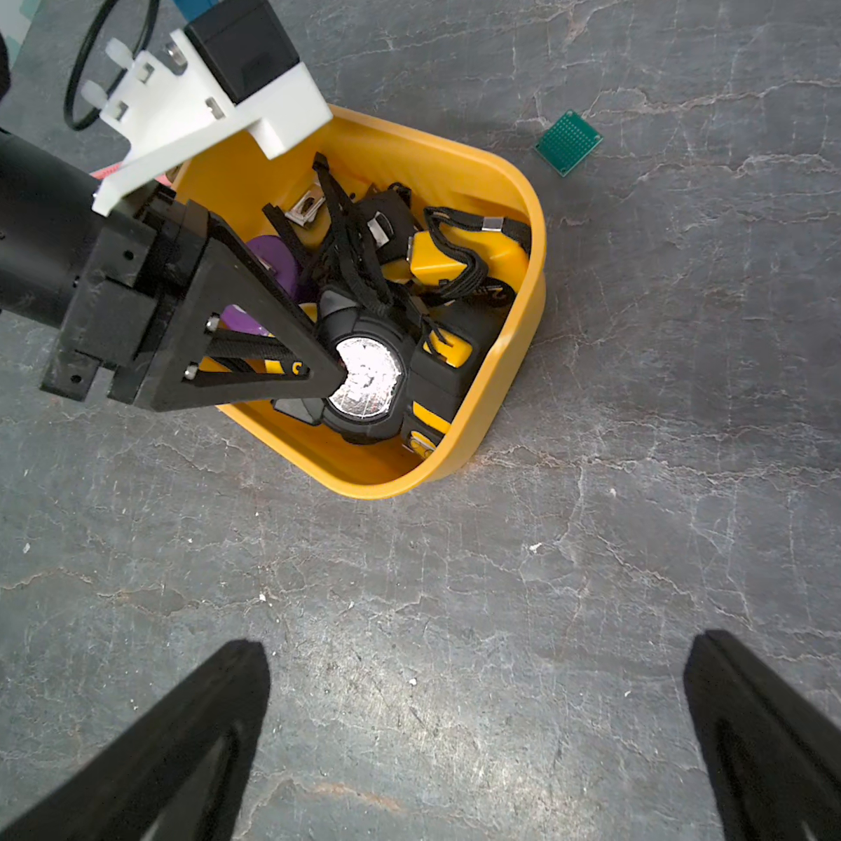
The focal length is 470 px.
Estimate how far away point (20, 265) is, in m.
0.167
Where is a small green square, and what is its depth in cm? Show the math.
Position in the image: (568, 141)
Edges: (548, 162), (587, 123)
Apparent span = sqrt((587 - 548)^2 + (162 - 123)^2) = 55 px
Real span: about 3.1 cm
Distance from the camera = focal length * real span / apparent span = 470 * 3.1 / 55 = 26.5 cm
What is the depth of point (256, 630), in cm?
29.2
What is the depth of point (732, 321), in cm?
23.4
